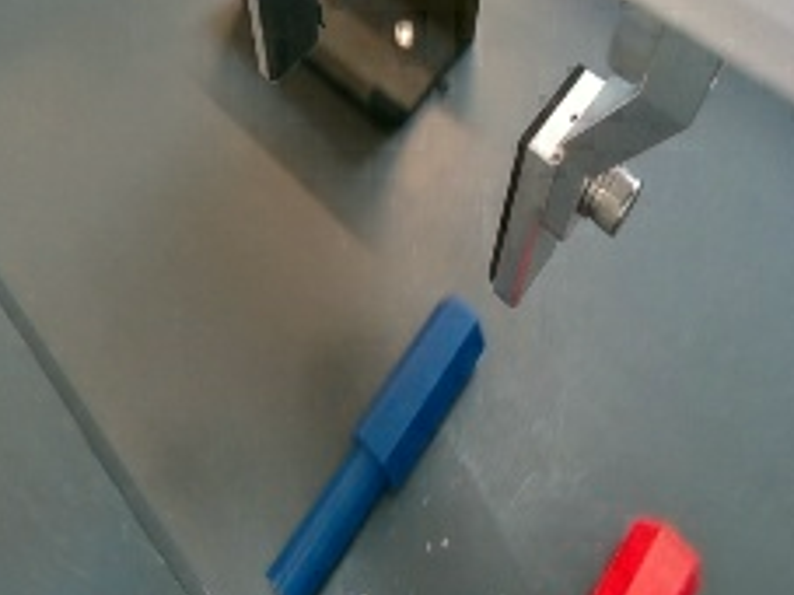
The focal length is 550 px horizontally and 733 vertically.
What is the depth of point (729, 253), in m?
0.236
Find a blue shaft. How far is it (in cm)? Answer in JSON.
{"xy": [348, 502], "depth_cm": 18.2}
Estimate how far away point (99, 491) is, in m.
0.188
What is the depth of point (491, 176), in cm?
25.6
